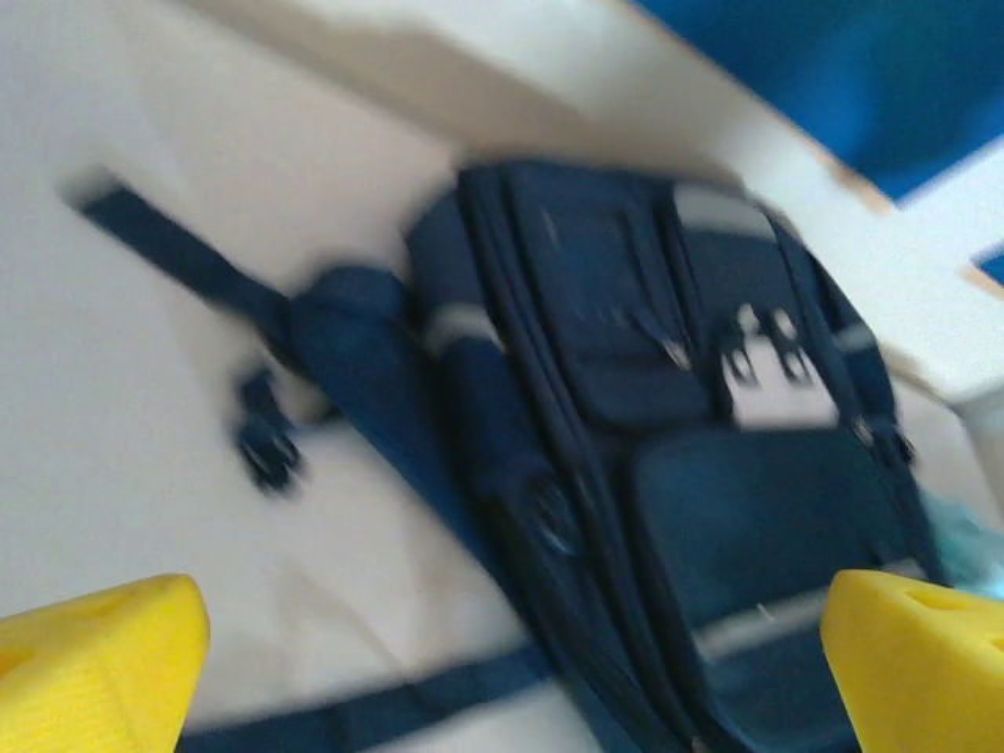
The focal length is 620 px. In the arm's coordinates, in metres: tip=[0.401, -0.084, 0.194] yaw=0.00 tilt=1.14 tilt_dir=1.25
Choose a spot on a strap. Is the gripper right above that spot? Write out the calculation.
Strap: at (367, 720)
Spot straight below the gripper: (237, 708)
Offset right in the image ≈ 0.048 m
Offset up in the image ≈ -0.002 m
Image right, in the arm's axes = (cos(yaw), sin(yaw)) = (cos(0.00), sin(0.00)) = (1.000, 0.000)
Image up, in the arm's axes = (-sin(yaw), cos(yaw)) = (0.000, 1.000)
Move = offset right × image right + offset up × image up = 0.048 × (1.000, 0.000) + (-0.002) × (0.000, 1.000) = (0.048, -0.002) m
Goal = tip + move = (0.401, -0.084) + (0.048, -0.002) = (0.449, -0.086) m
Distance to move = √(0.048² + (-0.002)²) = 0.048 m
Lined up (within 0.02 m)? 0.048 ≥ 0.02, so no
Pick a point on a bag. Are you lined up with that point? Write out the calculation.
Bag: at (681, 451)
Spot straight below the gripper: (237, 708)
Offset right in the image ≈ 0.182 m
Offset up in the image ≈ 0.124 m
Image right, in the arm's axes = (cos(yaw), sin(yaw)) = (cos(0.00), sin(0.00)) = (1.000, 0.000)
Image up, in the arm's axes = (-sin(yaw), cos(yaw)) = (0.000, 1.000)
Move = offset right × image right + offset up × image up = 0.182 × (1.000, 0.000) + 0.124 × (0.000, 1.000) = (0.182, 0.124) m
Goal = tip + move = (0.401, -0.084) + (0.182, 0.124) = (0.583, 0.040) m
Distance to move = √(0.182² + 0.124²) = 0.220 m
Lined up (within 0.02 m)? 0.220 ≥ 0.02, so no
